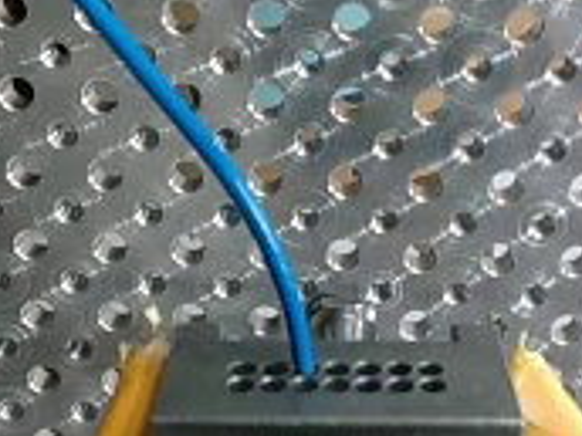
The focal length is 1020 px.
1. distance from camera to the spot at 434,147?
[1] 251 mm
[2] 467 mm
1
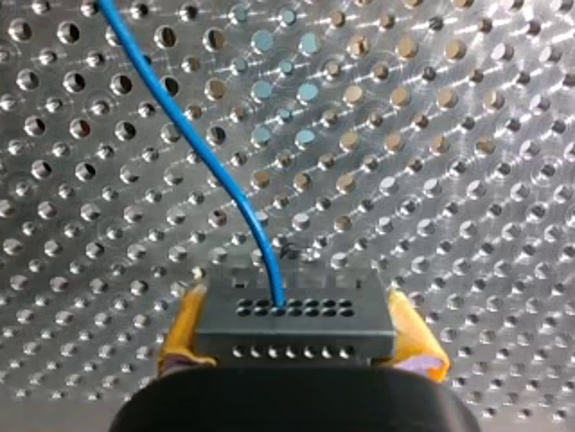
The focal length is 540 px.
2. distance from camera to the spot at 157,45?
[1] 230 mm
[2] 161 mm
1
